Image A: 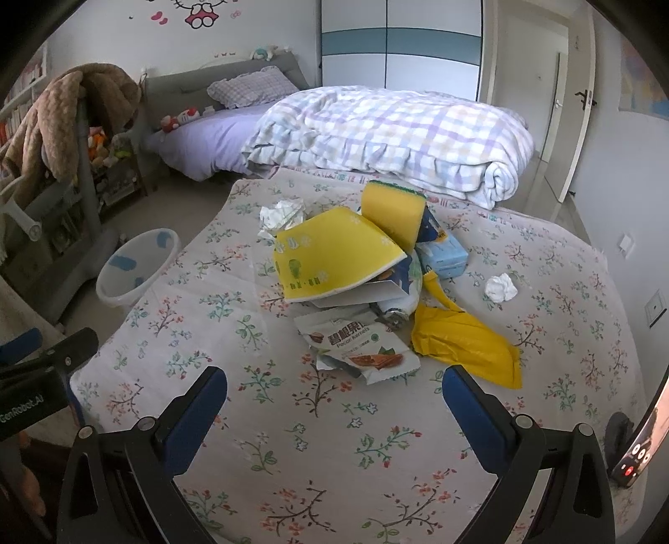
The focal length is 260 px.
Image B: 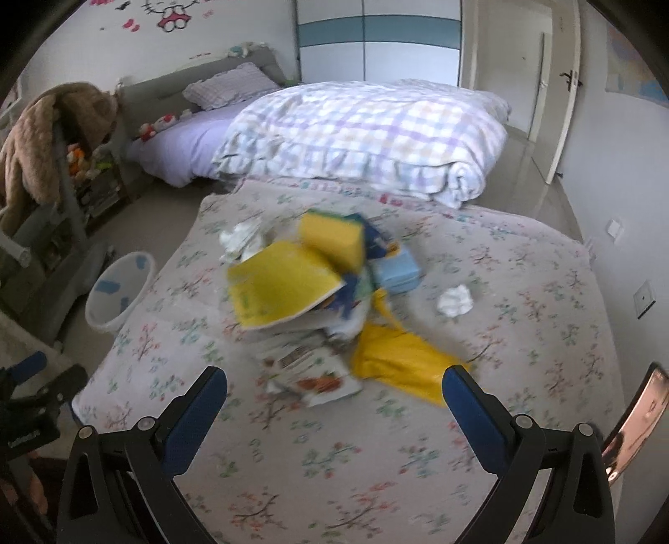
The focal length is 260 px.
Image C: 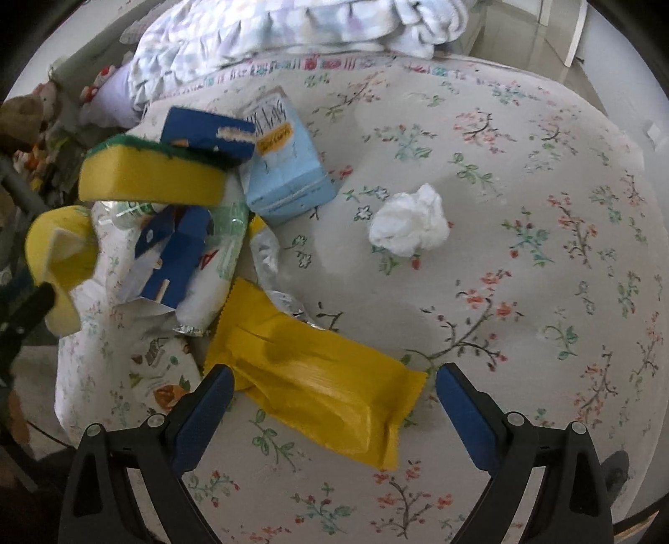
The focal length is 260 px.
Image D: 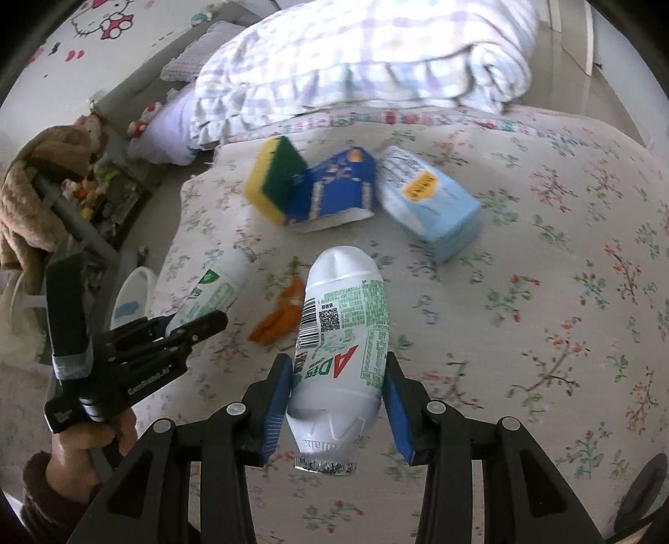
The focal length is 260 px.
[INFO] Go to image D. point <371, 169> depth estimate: 192 mm
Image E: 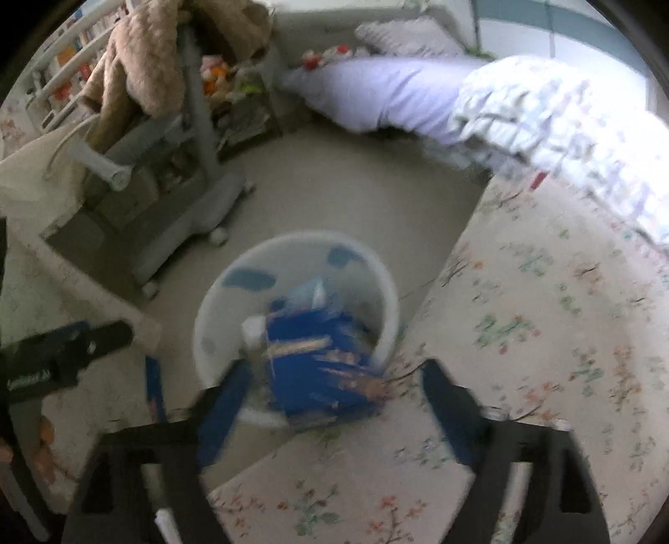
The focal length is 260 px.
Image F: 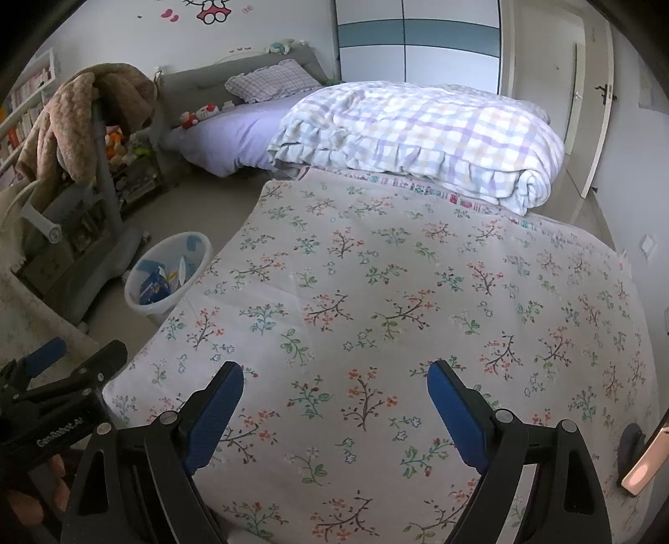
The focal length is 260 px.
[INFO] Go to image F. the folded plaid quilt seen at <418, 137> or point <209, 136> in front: the folded plaid quilt seen at <418, 137>
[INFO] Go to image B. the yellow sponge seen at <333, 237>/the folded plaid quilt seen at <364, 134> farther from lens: the folded plaid quilt
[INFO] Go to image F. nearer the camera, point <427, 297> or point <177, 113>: point <427, 297>
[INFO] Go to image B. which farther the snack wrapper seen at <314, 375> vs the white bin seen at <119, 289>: the white bin
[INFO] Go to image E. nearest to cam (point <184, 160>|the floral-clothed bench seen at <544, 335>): the floral-clothed bench seen at <544, 335>
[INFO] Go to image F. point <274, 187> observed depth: 469 mm
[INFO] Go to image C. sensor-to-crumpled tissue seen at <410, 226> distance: 131 mm
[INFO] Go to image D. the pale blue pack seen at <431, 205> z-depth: 168 mm
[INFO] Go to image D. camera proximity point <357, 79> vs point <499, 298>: point <499, 298>
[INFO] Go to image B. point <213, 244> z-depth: 395 mm
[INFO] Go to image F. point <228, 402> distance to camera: 92 mm
